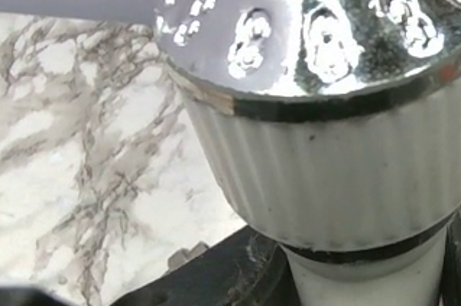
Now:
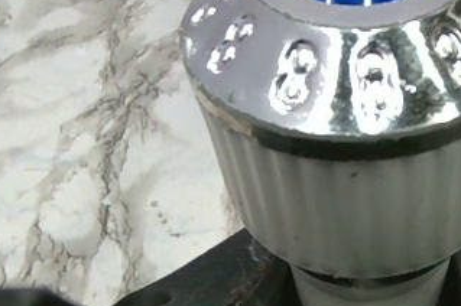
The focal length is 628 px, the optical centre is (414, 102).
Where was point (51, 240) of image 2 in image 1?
out of view
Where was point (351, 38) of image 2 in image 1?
moved
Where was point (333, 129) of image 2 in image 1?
moved
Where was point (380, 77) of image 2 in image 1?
moved
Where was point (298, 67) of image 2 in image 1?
moved
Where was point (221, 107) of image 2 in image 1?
moved
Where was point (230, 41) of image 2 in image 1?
moved
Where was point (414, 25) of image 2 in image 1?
moved
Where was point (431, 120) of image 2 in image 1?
moved
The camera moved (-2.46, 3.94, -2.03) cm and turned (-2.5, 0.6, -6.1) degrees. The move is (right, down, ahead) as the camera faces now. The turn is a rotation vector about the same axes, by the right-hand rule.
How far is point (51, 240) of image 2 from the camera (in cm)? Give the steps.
In image 1: out of view, so can't triangulate
Estimated depth ≈ 47.9 cm
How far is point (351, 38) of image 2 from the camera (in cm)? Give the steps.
In image 1: it moved, so can't triangulate
Estimated depth ≈ 5.8 cm
